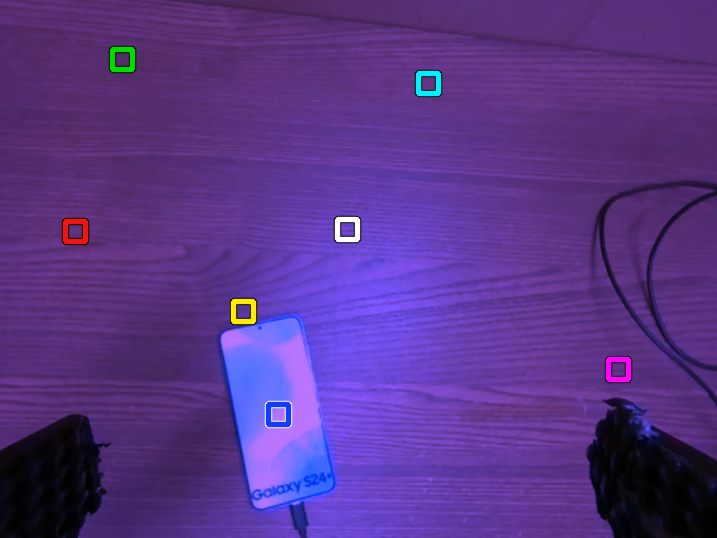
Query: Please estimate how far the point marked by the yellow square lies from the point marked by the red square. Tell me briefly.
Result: 169 millimeters or so.
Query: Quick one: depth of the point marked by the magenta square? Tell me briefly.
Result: Depth: 503 millimeters.
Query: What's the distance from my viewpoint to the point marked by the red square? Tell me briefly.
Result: Roughly 425 millimeters.
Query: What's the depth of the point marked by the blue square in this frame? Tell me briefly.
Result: 423 millimeters, roughly.
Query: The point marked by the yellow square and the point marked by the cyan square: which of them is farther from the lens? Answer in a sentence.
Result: The point marked by the cyan square is deeper.
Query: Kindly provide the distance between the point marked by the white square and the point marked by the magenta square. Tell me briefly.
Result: 310 millimeters or so.
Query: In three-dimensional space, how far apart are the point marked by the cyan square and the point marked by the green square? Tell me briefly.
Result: About 311 millimeters, straight-line.
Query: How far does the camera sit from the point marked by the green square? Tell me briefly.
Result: Roughly 461 millimeters.
